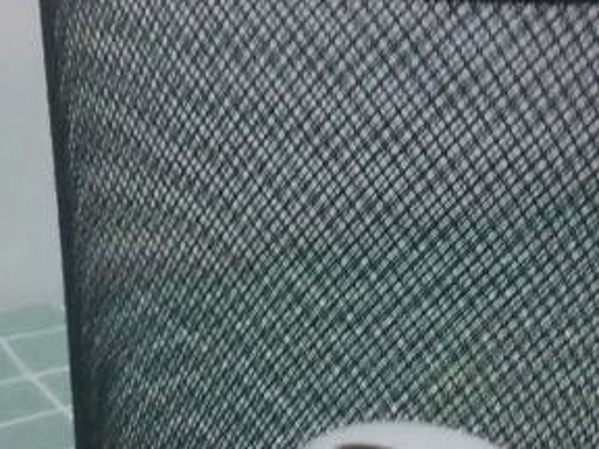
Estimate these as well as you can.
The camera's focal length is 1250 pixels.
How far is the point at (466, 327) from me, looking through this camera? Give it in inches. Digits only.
12.0
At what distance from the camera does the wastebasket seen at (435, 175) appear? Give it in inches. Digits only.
11.1
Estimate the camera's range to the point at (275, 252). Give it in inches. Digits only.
12.0
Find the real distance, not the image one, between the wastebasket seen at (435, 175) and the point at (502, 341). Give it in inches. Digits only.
2.0
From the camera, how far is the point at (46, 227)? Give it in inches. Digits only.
26.7
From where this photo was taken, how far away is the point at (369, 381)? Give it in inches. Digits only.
12.3
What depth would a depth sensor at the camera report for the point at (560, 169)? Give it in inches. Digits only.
11.4
